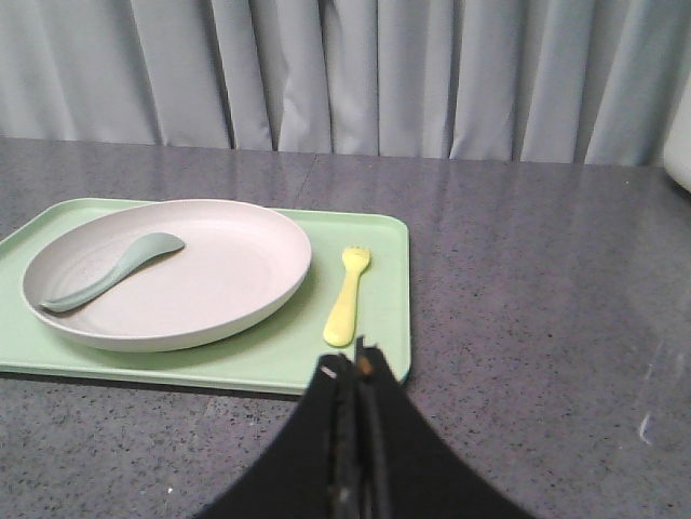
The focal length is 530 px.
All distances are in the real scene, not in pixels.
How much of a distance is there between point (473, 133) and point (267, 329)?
0.47m

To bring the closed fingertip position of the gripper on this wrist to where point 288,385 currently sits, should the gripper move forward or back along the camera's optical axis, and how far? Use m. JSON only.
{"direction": "forward", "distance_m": 0.222}

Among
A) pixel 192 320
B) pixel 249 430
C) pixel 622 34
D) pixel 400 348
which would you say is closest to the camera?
pixel 249 430

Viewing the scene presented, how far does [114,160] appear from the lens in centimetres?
74.5

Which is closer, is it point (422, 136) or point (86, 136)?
point (422, 136)

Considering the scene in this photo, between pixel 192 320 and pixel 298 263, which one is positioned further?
pixel 298 263

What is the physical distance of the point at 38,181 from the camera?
0.67 metres

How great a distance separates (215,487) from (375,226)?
331mm

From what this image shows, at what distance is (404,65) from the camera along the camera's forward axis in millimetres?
715

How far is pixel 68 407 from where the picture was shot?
33.8 cm

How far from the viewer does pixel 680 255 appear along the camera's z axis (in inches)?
20.50

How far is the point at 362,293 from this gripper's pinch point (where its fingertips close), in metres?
0.34

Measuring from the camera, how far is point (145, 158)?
756 mm

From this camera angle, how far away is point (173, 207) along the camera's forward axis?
53.9cm

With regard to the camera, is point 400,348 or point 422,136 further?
point 422,136

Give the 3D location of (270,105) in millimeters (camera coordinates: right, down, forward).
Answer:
(-105, -207, 782)

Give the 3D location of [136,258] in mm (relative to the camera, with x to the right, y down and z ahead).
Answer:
(-182, 11, 473)

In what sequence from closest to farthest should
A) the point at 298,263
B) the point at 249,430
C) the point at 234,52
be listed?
1. the point at 249,430
2. the point at 298,263
3. the point at 234,52

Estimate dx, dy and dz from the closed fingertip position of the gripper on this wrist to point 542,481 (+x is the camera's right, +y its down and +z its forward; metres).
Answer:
(0.106, 0.096, 0.176)

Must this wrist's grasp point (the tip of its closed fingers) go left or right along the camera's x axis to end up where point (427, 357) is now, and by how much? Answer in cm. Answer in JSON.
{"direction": "right", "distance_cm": 5.8}

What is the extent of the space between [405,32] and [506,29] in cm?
12.7

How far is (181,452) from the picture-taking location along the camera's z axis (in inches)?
12.10

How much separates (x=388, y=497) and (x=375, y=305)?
1.224ft

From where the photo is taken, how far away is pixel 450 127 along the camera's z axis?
754 millimetres

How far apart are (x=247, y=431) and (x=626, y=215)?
1.615ft

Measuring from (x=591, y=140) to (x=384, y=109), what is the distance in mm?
287

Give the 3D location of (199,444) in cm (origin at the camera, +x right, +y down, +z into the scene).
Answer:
(-8.3, 11.5, 31.2)
